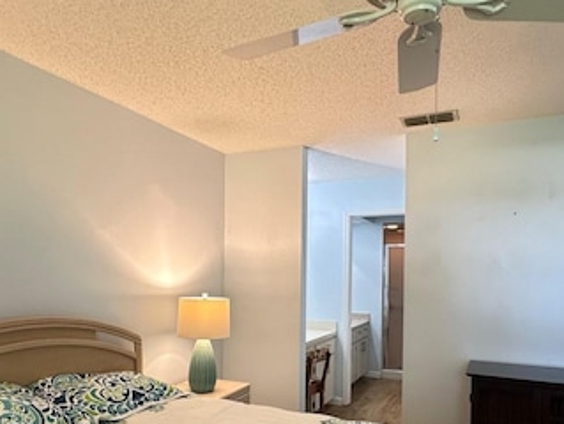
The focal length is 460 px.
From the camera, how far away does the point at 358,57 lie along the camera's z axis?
89.6 inches

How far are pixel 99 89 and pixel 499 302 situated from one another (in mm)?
2791

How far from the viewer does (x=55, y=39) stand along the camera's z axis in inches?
84.3

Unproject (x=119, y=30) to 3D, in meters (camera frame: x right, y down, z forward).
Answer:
(-0.68, -0.73, 2.06)

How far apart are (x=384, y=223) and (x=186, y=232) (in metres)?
3.23

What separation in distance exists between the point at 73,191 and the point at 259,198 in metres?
1.56

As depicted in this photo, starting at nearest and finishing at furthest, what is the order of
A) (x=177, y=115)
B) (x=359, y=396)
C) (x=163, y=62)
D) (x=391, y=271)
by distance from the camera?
(x=163, y=62), (x=177, y=115), (x=359, y=396), (x=391, y=271)

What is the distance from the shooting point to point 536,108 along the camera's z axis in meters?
2.98

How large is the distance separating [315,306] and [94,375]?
326 centimetres

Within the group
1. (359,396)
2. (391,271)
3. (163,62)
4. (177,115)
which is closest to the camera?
(163,62)

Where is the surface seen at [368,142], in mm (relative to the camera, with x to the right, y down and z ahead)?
(647, -493, 3634)

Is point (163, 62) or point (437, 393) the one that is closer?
point (163, 62)

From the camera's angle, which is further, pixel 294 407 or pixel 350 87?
pixel 294 407

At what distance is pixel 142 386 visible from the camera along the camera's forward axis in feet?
7.45

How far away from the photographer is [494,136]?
3.24 m

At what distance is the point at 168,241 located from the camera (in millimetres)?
3199

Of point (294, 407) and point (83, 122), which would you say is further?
point (294, 407)

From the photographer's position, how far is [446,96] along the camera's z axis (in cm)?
278

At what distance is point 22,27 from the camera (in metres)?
2.05

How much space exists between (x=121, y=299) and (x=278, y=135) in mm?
1586

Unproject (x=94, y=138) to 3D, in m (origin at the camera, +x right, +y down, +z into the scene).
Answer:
(-1.07, -0.39, 2.70)

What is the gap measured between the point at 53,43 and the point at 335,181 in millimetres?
3437

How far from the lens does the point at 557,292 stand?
116 inches
